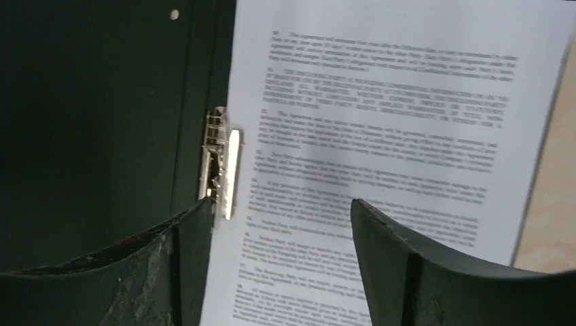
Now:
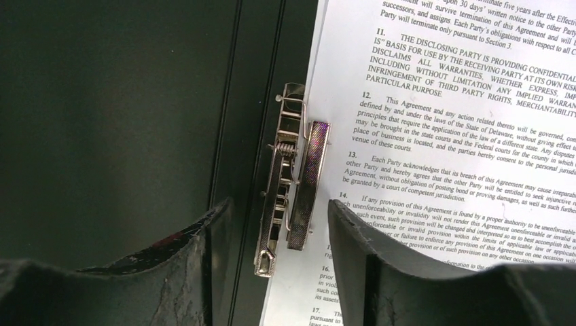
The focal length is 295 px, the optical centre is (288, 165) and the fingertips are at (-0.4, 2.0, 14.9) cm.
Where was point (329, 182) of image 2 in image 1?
[244, 170]
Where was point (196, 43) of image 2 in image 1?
[163, 86]
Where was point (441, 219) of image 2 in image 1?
[331, 200]
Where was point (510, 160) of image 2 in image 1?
[383, 154]
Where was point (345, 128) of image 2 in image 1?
[252, 133]
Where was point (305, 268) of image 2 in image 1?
[233, 232]
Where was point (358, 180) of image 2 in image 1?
[264, 169]
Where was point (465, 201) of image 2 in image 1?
[350, 186]
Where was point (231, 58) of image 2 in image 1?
[183, 94]
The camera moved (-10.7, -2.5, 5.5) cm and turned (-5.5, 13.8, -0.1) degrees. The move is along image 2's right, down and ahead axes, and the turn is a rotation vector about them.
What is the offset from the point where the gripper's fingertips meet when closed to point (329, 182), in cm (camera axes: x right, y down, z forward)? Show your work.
In image 1: (244, 170)
Lens distortion: small
Corrected for the turn = (244, 170) rotated by (5.5, -13.8, 0.1) degrees = (167, 141)
Parallax in x = 167 − 329 = -162 px
Pixels from centre = 167 − 288 = -121 px
Depth = (focal length × move right − pixels from centre × move ahead) / parallax = (295 × (-10.7) − (-121) × 5.5) / (-162) = (-3156.5 − (-665.5)) / (-162) = -2491 / (-162) = 15.4 cm
Right of the camera = (x − centre x) × depth / focal length = (329 − 288) × 15.4 / 295 = 2.1 cm
Down from the camera = (y − centre y) × depth / focal length = (182 − 165) × 15.4 / 295 = 0.9 cm
Offset = (right, down, depth) − fingertips = (2.1, 0.9, 15.4) − (-0.4, 2.0, 14.9) = (2.5, -1.1, 0.5) cm
Between the fingers? maybe
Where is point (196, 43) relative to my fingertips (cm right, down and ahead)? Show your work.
In image 1: (163, 86)
Lens distortion: small
Corrected for the turn = (163, 86) rotated by (5.5, -13.8, 0.1) degrees = (61, 39)
Parallax in x = 61 − 196 = -135 px
Pixels from centre = 61 − 288 = -227 px
Depth = (focal length × move right − pixels from centre × move ahead) / parallax = (295 × (-10.7) − (-227) × 5.5) / (-135) = (-3156.5 − (-1248.5)) / (-135) = -1908 / (-135) = 14.1 cm
Right of the camera = (x − centre x) × depth / focal length = (196 − 288) × 14.1 / 295 = -4.4 cm
Down from the camera = (y − centre y) × depth / focal length = (43 − 165) × 14.1 / 295 = -5.8 cm
Offset = (right, down, depth) − fingertips = (-4.4, -5.8, 14.1) − (-0.4, 2.0, 14.9) = (-4.0, -7.8, -0.8) cm
Between the fingers? no
